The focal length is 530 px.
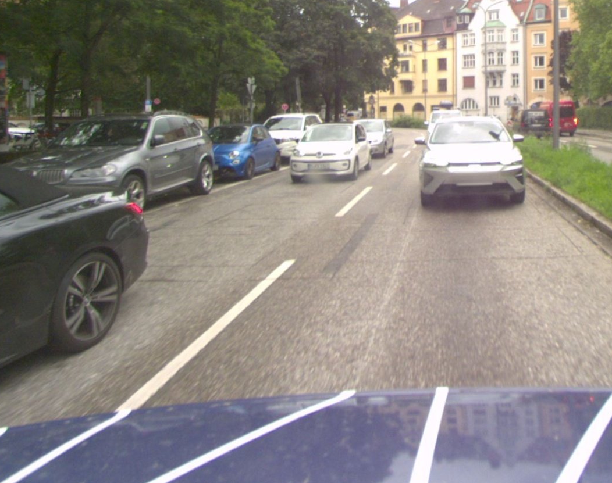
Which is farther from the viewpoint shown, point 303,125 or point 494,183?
point 303,125

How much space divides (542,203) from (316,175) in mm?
5652

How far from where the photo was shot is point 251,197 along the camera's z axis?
40.6 ft

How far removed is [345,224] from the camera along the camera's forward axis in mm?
8585

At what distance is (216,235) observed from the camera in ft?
28.0

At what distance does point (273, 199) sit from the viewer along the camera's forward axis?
11.8 meters

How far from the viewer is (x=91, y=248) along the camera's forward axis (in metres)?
4.37

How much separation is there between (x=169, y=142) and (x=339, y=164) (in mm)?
3855

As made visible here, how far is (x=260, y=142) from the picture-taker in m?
14.9

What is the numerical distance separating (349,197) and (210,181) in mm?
3118

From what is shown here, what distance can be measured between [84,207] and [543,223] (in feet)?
19.4

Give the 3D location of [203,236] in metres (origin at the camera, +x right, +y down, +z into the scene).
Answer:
(-1.39, -0.12, 8.57)

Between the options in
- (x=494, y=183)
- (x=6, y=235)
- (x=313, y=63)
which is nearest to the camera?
(x=6, y=235)

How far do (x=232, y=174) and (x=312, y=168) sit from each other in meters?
2.30

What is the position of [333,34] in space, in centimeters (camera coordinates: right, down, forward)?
(206, -1616, 4065)

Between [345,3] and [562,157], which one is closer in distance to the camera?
[562,157]

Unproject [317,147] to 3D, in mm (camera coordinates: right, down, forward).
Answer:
(333, -2295, 13415)

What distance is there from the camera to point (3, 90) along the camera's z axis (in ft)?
72.1

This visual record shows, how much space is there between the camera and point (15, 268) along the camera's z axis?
3734mm

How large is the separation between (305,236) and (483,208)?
3.16 m

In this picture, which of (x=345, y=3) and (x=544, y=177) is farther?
(x=345, y=3)

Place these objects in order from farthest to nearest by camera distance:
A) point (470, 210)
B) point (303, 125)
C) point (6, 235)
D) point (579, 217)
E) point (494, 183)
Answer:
point (303, 125) > point (470, 210) > point (494, 183) > point (579, 217) > point (6, 235)

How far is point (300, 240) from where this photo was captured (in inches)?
306
